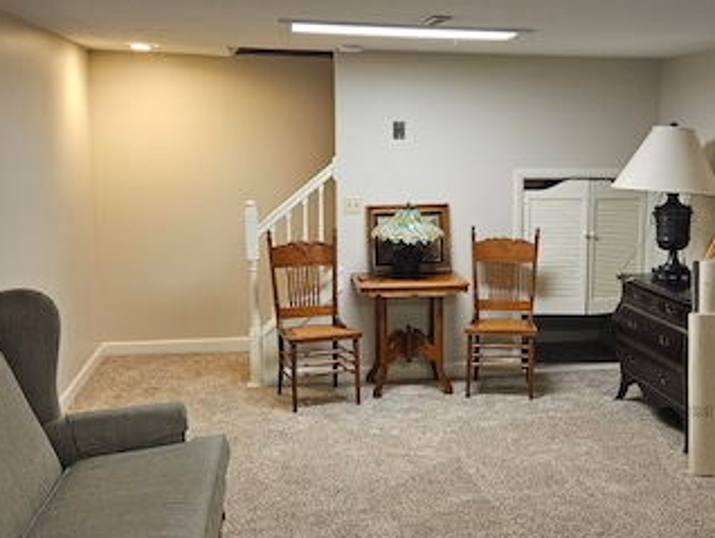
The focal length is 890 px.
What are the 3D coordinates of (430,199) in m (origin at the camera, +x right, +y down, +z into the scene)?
(0.50, -0.47, 5.99)

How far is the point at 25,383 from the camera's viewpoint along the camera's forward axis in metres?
3.42

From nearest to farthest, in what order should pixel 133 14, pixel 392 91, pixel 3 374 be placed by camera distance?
pixel 3 374, pixel 133 14, pixel 392 91

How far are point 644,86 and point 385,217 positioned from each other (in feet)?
6.62

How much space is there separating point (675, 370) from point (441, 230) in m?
1.96

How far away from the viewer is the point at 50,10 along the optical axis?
172 inches

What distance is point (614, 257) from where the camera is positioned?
19.9 ft

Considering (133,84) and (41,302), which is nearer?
(41,302)

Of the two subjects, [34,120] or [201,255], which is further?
[201,255]

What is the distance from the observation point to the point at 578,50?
5399 millimetres

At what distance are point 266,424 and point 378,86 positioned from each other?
2276mm

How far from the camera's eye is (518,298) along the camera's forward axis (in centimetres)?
600

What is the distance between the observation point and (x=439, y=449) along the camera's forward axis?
183 inches

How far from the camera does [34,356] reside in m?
3.45

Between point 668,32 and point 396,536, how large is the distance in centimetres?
278

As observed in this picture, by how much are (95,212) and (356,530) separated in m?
3.86

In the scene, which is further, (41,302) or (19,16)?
(19,16)

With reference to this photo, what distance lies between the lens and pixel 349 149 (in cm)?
593

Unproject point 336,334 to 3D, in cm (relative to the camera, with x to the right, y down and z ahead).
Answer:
(-12, 39, 546)

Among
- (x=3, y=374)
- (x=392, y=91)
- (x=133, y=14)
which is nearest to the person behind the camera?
(x=3, y=374)

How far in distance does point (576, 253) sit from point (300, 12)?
112 inches

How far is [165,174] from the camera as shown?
679cm

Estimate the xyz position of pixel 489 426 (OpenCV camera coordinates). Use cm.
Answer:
(75, 89, 498)
